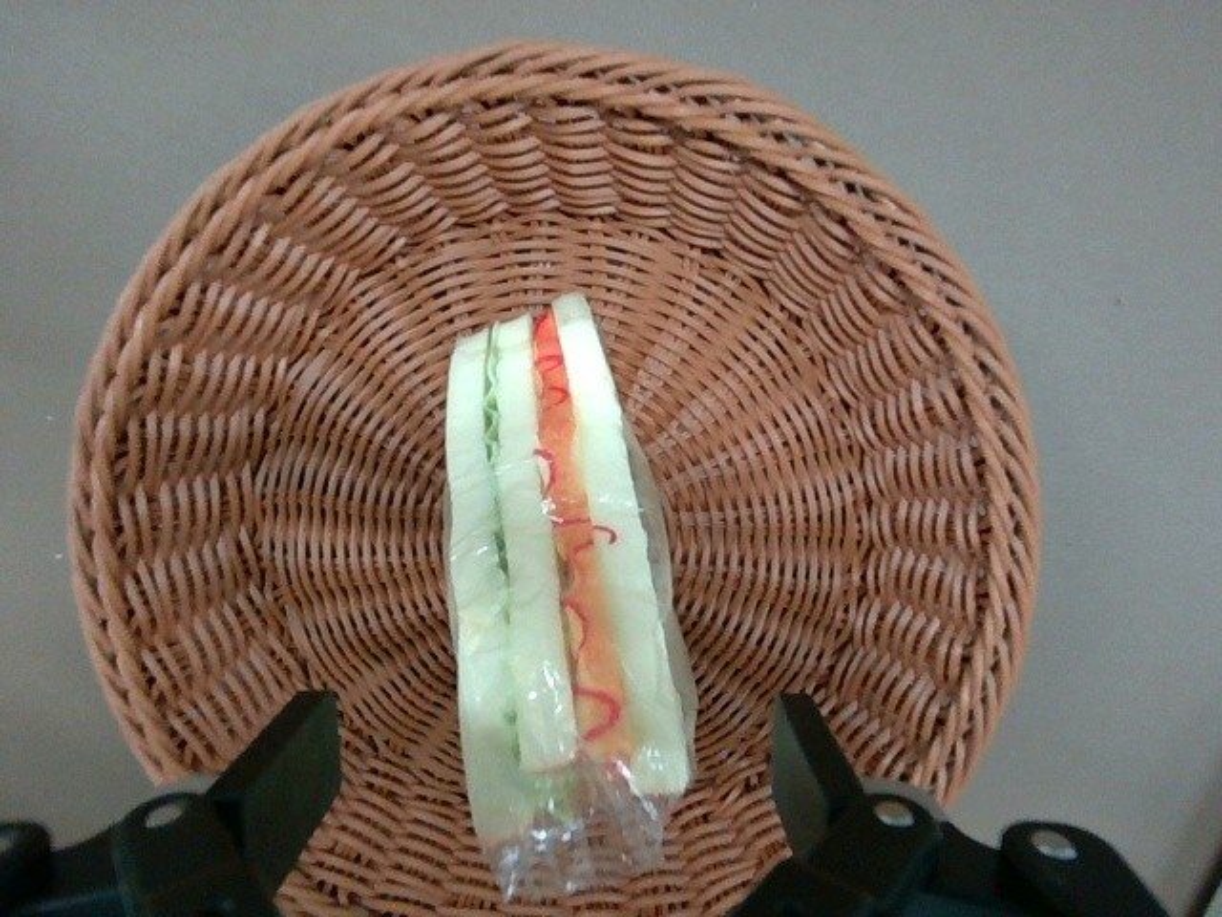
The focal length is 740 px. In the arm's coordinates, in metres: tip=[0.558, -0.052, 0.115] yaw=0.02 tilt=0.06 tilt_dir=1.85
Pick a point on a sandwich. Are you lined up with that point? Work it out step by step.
Sandwich: at (558, 575)
Going straight down, the gripper lands at: (561, 705)
Offset right in the picture ≈ 0.000 m
Offset up in the picture ≈ 0.027 m
Picture right, in the arm's axes = (cos(yaw), sin(yaw)) = (cos(0.02), sin(0.02)) = (1.000, 0.020)
Picture up, in the arm's axes = (-sin(yaw), cos(yaw)) = (-0.020, 1.000)
Move = offset right × picture right + offset up × picture up = 0.000 × (1.000, 0.020) + 0.027 × (-0.020, 1.000) = (-0.001, 0.027) m
Goal = tip + move = (0.558, -0.052) + (-0.001, 0.027) = (0.557, -0.025) m
Length of the move = √((-0.001)² + 0.027²) = 0.027 m
Lined up (within 0.02 m)? 0.027 ≥ 0.02, so no
